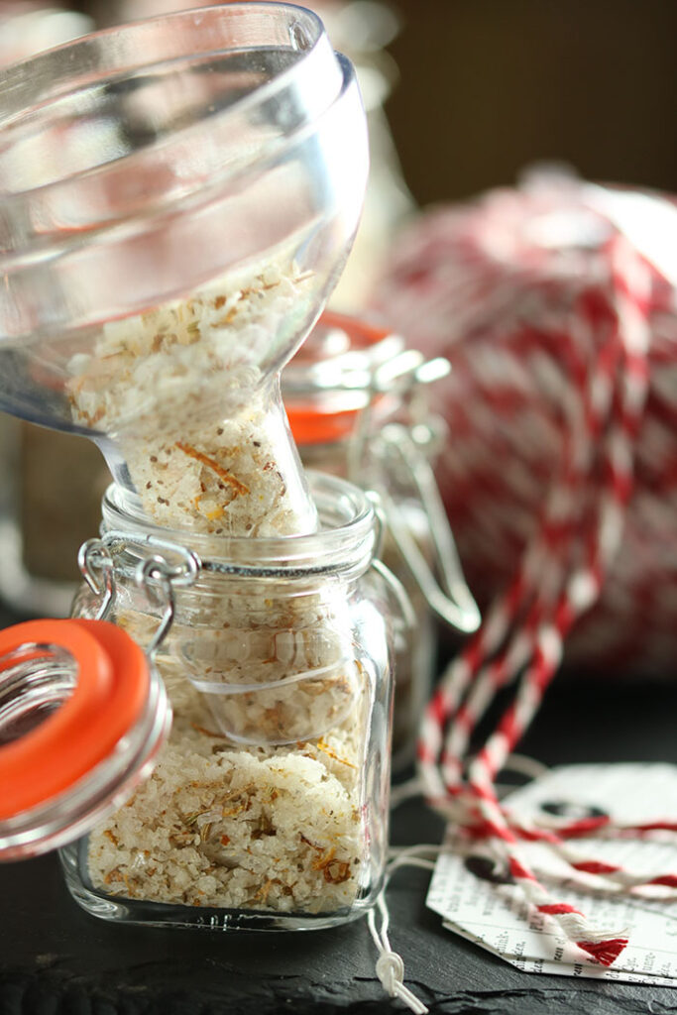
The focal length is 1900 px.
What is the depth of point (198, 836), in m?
0.28
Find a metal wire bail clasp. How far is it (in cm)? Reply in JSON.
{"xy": [419, 483], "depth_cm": 35.3}
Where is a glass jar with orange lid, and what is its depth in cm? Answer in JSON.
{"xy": [395, 465], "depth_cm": 36.5}
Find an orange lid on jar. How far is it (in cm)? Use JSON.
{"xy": [335, 377], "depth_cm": 33.9}
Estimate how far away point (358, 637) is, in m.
0.29
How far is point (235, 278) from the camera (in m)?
0.26
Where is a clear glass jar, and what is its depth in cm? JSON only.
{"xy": [251, 725], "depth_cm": 28.0}
